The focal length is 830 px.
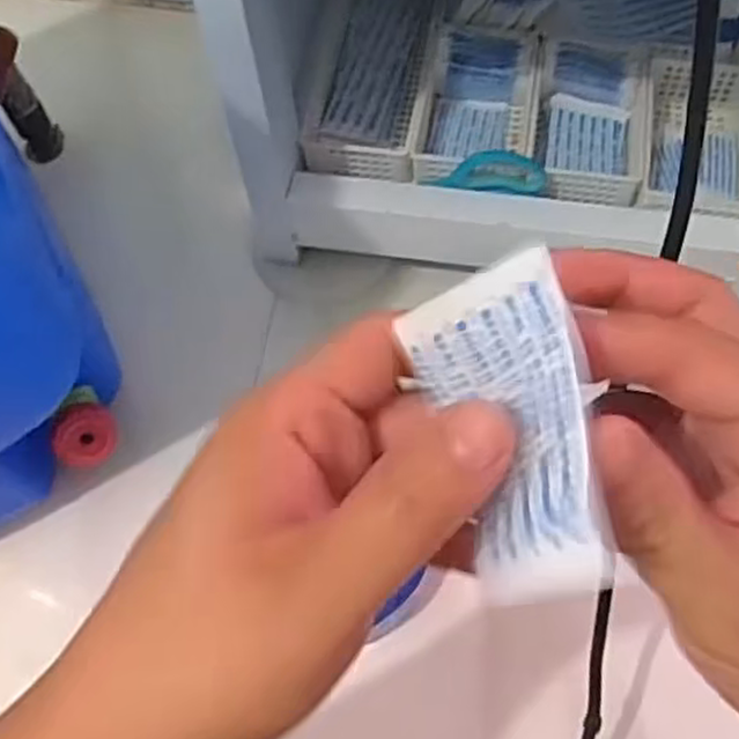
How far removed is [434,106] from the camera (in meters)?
0.603

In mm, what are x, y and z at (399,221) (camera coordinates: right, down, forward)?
(19, -96, 533)

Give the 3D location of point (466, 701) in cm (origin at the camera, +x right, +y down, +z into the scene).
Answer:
(5.7, 19.3, 48.9)

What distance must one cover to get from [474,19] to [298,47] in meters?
0.128

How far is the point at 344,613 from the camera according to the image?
19.0 cm

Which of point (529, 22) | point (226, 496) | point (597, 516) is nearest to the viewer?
point (597, 516)

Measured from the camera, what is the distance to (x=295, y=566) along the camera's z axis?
0.620ft

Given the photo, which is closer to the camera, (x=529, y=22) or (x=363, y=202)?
(x=363, y=202)

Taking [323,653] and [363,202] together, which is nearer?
[323,653]

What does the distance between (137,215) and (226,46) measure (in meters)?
0.297

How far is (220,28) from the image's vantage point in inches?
16.59

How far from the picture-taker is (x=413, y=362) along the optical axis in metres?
0.226

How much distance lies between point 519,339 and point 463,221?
340 millimetres

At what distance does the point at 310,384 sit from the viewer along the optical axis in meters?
0.217

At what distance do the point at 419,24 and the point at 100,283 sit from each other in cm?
32.2

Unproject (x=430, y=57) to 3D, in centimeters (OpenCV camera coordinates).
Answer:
(4.3, -22.1, 58.1)

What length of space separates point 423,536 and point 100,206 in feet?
1.884

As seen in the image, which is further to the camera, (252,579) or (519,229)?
(519,229)

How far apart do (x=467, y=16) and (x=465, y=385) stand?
44.9 centimetres

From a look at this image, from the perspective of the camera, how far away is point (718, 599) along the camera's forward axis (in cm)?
19.5

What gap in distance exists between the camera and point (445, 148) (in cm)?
58.2

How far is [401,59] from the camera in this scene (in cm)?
61.6

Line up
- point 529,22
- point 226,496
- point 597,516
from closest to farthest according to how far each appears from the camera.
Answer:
point 597,516, point 226,496, point 529,22
